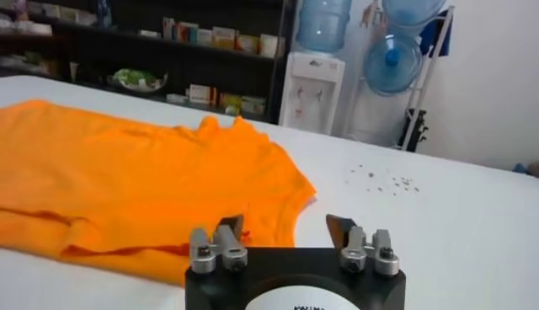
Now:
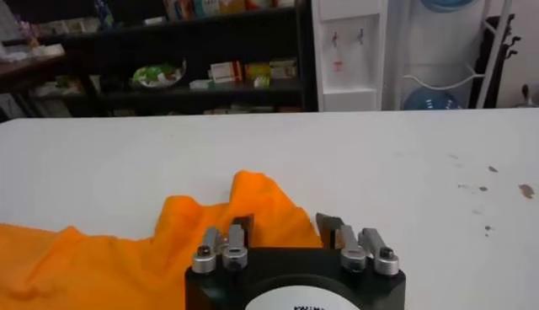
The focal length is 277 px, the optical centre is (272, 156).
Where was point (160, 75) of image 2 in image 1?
[141, 80]
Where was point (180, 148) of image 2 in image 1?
[184, 123]
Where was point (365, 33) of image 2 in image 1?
[323, 94]
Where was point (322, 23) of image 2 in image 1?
[292, 77]
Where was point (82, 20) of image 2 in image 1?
[77, 11]
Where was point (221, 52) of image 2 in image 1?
[203, 77]
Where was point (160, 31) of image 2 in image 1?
[151, 43]
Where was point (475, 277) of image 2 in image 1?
[334, 194]
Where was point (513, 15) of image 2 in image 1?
[424, 111]
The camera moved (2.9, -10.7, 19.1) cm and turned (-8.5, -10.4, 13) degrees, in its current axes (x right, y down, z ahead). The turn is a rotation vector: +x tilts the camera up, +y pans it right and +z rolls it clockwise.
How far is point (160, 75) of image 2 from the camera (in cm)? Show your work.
In image 1: (141, 80)
Lens distortion: small
Corrected for the turn = (141, 80) rotated by (8.5, 10.4, -13) degrees = (176, 67)
Shift in x = 176 − 160 = 16 px
Pixels from centre = 176 − 272 = -96 px
Depth = (focal length × move right − pixels from centre × move ahead) ÷ shift = (277 × 2.9 − (-96) × 19.1) ÷ 16 = (803.3 − (-1833.6)) ÷ 16 = 2636.9 ÷ 16 = 164.8 cm
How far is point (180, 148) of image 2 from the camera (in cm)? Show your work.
In image 1: (184, 123)
Lens distortion: small
Corrected for the turn = (184, 123) rotated by (8.5, 10.4, -13) degrees = (226, 98)
Shift in y = 98 − 148 = -50 px
Pixels from centre = 98 − 156 = -58 px
Depth = (focal length × move down − pixels from centre × move ahead) ÷ shift = (277 × (-10.7) − (-58) × 19.1) ÷ (-50) = (-2963.9 − (-1107.8)) ÷ (-50) = -1856.1 ÷ (-50) = 37.1 cm
